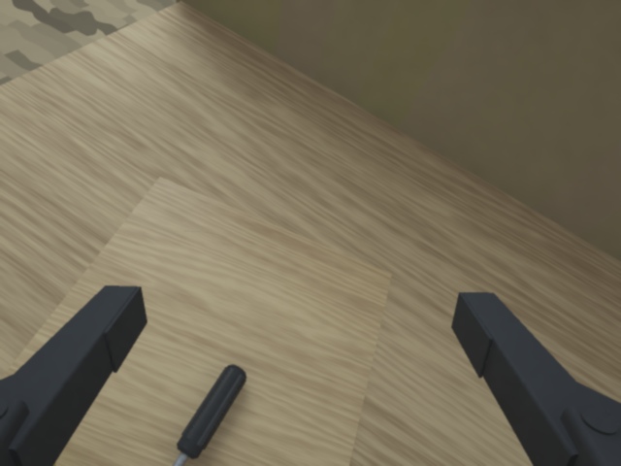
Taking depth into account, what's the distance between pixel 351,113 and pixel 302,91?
3.4 inches.

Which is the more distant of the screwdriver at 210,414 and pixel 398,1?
Pixel 398,1.

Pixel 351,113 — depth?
24.1 inches.

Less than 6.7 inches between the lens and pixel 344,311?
No.

